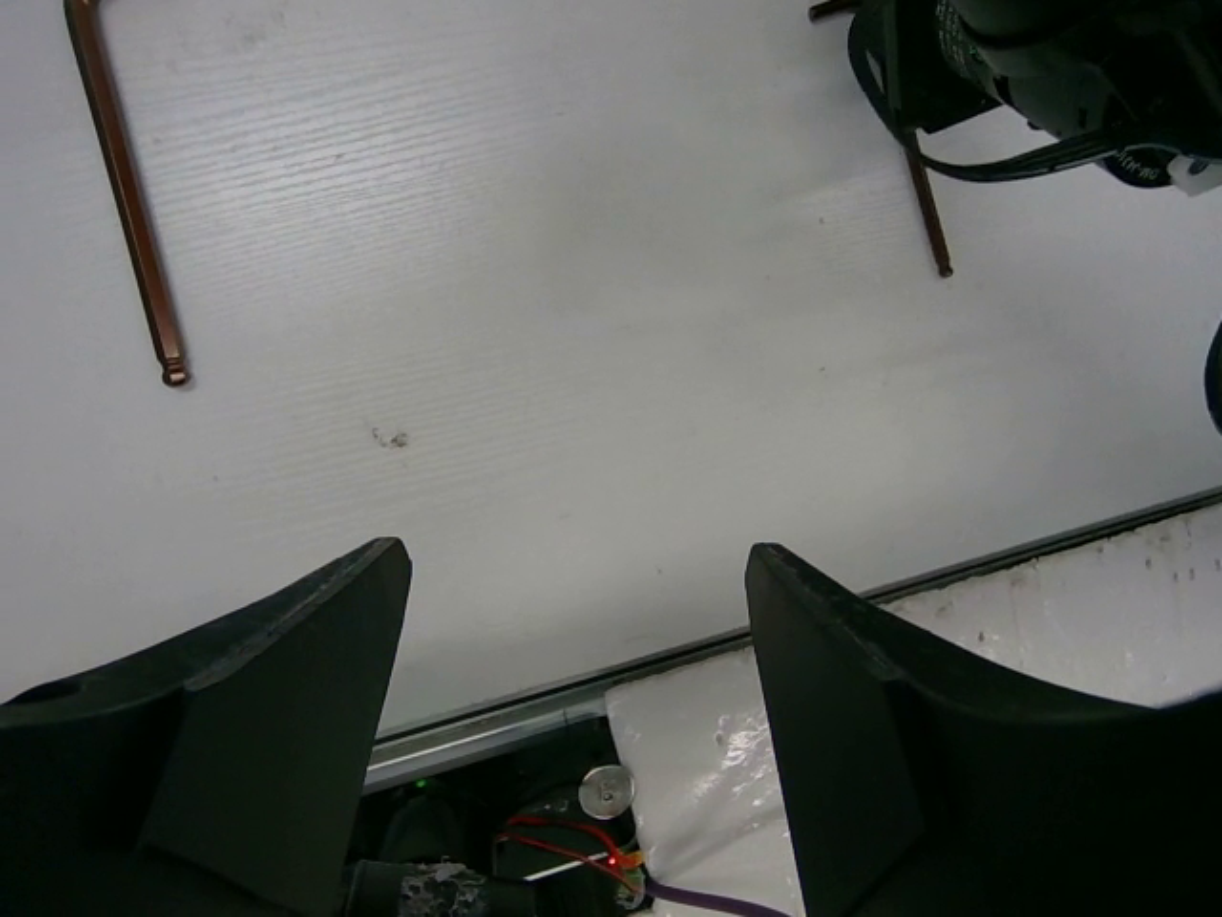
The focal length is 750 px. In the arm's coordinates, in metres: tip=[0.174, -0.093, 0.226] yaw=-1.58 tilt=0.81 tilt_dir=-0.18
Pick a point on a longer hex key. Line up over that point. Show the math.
Longer hex key: at (167, 339)
Where the gripper would land: (513, 464)
Error right in the picture: about -0.152 m
Error up in the picture: about 0.057 m
Picture right, in the arm's axes = (cos(yaw), sin(yaw)) = (cos(-1.58), sin(-1.58)) = (-0.009, -1.000)
Picture up, in the arm's axes = (-sin(yaw), cos(yaw)) = (1.000, -0.009)
Move = error right * picture right + error up * picture up = -0.152 * (-0.009, -1.000) + 0.057 * (1.000, -0.009) = (0.058, 0.151) m
New position = tip + move = (0.174, -0.093) + (0.058, 0.151) = (0.232, 0.058) m
Distance to move = sqrt(0.058^2 + 0.151^2) = 0.162 m
Lined up already (within 0.02 m)? 0.162 >= 0.02, so no
